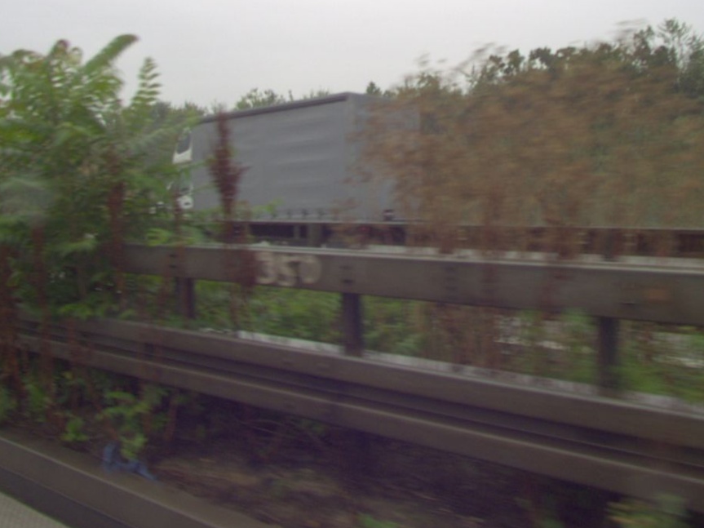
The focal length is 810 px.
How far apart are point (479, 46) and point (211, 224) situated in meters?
1.96

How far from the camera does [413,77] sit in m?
4.90

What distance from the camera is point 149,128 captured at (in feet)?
18.5

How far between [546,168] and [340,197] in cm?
171

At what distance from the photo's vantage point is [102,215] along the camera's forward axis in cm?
486

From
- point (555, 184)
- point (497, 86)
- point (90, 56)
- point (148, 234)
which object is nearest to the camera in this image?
point (555, 184)

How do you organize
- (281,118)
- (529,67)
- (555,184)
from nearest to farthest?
1. (555,184)
2. (529,67)
3. (281,118)

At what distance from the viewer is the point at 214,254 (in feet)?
13.9

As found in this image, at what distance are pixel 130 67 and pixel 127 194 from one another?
1.04 metres

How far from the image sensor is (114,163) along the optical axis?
526 cm

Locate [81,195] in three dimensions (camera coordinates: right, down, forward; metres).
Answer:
(-1.62, -0.41, 4.88)

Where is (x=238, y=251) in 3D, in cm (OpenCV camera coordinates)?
(-58, -6, 416)

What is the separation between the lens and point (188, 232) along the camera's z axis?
192 inches

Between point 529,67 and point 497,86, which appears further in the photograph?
point 497,86

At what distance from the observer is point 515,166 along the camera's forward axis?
11.7ft

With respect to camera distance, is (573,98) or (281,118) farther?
(281,118)

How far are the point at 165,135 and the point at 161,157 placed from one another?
609 mm

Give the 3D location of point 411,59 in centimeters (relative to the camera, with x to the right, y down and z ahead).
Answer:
(36, -121, 487)

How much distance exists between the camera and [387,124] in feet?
15.0

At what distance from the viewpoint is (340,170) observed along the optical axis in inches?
209

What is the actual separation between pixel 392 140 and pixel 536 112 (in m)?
0.93

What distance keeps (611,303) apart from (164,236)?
2996 mm
